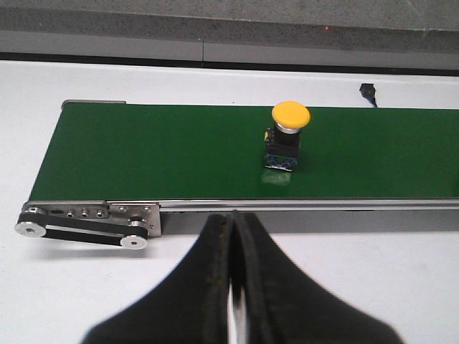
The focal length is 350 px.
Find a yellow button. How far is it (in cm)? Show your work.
Pixel: (290, 114)
Endpoints: (272, 115), (310, 115)
Size in pixels = 310 - 272 = 38 px
Real size ≈ 3.7 cm
Distance from the camera = focal length * real size / size in pixels = 350 * 3.7 / 38 = 34.1 cm
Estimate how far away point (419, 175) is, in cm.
40.3
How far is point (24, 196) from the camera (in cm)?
42.8
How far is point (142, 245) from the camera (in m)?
0.368
